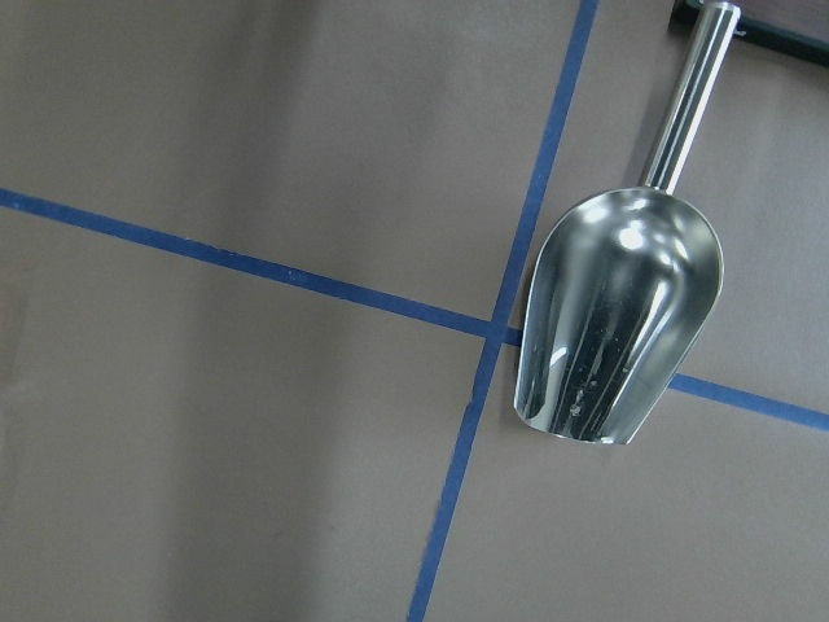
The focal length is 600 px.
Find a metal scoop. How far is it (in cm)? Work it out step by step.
Location: (626, 285)
Opposite edges: (597, 195), (722, 269)
Apparent size = √((722 - 597)² + (269 - 195)²) = 145 px
Physical size ≈ 7.5 cm
Depth = focal length × physical size / apparent size = 600 × 7.5 / 145 = 31.0 cm
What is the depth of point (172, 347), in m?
0.350
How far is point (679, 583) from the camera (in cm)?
36.3
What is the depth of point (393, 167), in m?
0.348
